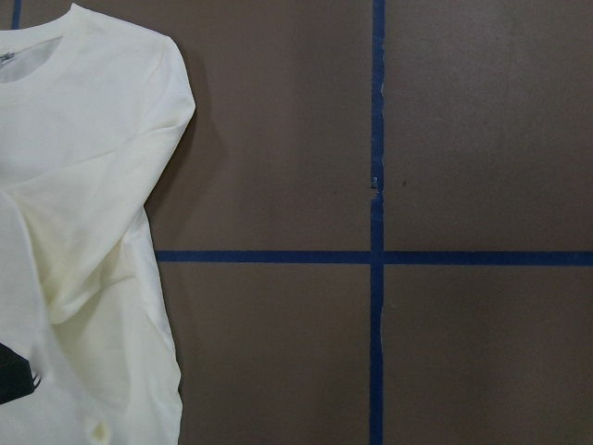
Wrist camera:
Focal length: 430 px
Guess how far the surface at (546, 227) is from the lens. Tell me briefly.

The surface at (546, 227) lies at roughly 29.9 centimeters from the camera.

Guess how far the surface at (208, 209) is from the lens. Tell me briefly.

The surface at (208, 209) lies at roughly 37.6 centimeters from the camera.

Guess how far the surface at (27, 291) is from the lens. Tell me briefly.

The surface at (27, 291) lies at roughly 41.6 centimeters from the camera.

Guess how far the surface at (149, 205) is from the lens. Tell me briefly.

The surface at (149, 205) lies at roughly 39.4 centimeters from the camera.

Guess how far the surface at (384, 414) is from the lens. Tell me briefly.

The surface at (384, 414) lies at roughly 31.3 centimeters from the camera.

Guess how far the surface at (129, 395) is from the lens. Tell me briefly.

The surface at (129, 395) lies at roughly 37.2 centimeters from the camera.

